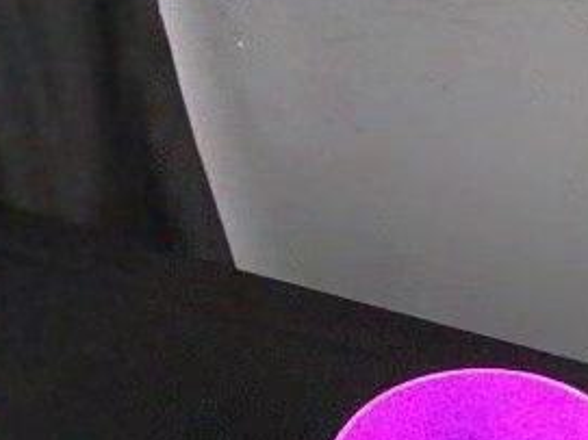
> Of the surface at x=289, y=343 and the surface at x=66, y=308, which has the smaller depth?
The surface at x=289, y=343
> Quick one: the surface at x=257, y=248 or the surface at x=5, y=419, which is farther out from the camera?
The surface at x=257, y=248
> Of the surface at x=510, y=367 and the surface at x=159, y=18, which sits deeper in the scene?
The surface at x=159, y=18
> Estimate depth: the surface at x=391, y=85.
81.4 centimetres
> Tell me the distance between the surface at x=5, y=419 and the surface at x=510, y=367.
27.7 centimetres
